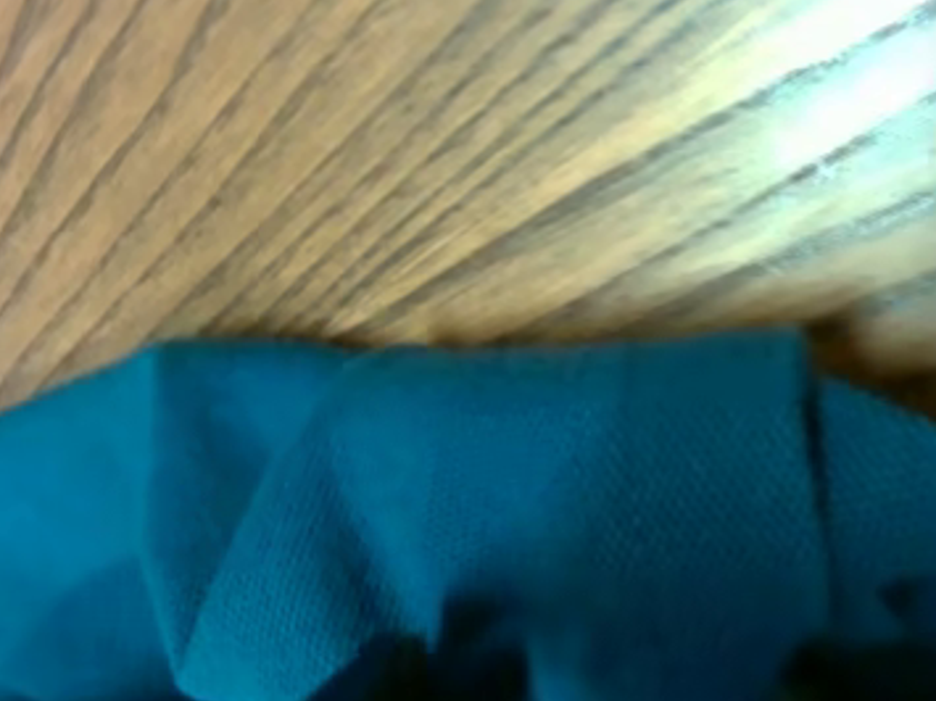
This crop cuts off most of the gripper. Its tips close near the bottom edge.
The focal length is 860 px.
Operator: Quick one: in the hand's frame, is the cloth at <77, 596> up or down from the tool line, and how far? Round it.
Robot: 5 centimeters down
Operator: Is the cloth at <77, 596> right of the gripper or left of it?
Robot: left
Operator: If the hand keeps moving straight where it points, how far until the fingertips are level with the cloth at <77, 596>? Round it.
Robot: 7 centimeters
